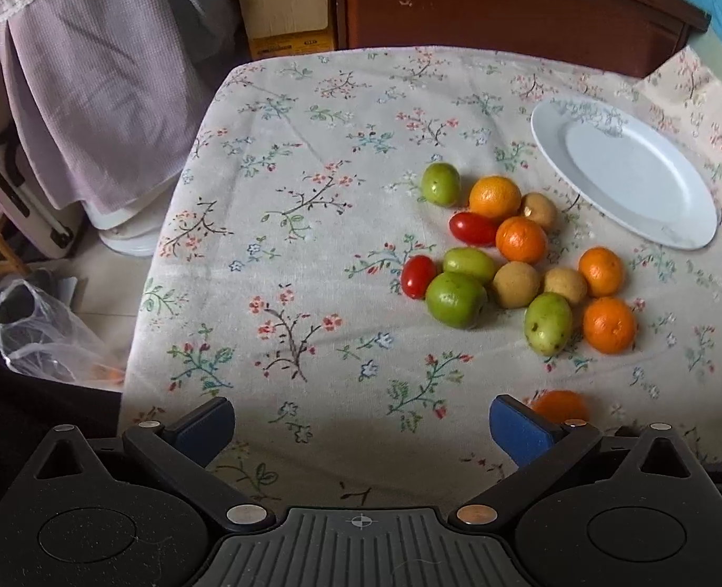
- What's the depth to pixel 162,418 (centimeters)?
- That's 18.0 cm.
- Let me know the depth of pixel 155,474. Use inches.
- It's roughly 2.8 in from the lens.
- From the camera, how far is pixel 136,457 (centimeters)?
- It's roughly 7.7 cm from the lens.
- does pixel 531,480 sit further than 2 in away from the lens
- Yes.
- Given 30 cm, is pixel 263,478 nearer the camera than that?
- Yes.
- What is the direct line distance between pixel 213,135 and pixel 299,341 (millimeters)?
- It's about 218 mm.
